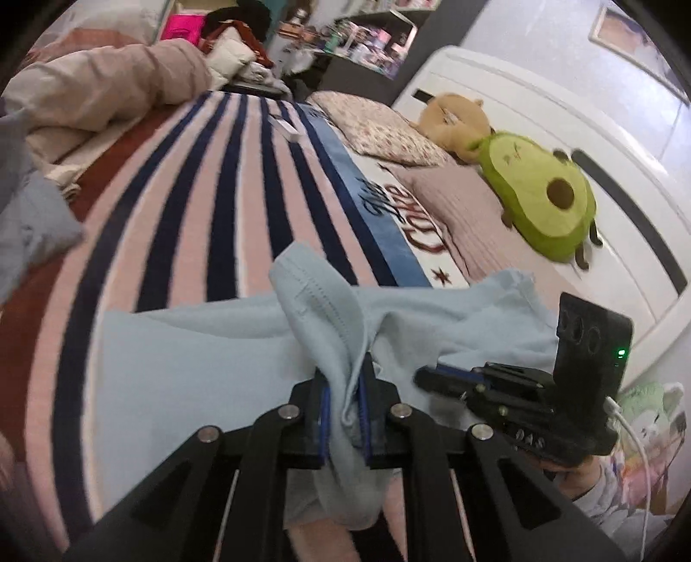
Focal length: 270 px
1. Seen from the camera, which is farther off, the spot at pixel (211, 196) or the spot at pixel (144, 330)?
the spot at pixel (211, 196)
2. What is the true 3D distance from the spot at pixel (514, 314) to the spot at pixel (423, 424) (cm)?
35.0 cm
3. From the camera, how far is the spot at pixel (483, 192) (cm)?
53.7 cm
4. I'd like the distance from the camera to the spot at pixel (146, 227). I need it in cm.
23.1 cm
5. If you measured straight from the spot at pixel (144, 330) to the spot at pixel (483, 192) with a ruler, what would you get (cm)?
67.0 cm
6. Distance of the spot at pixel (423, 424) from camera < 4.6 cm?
no
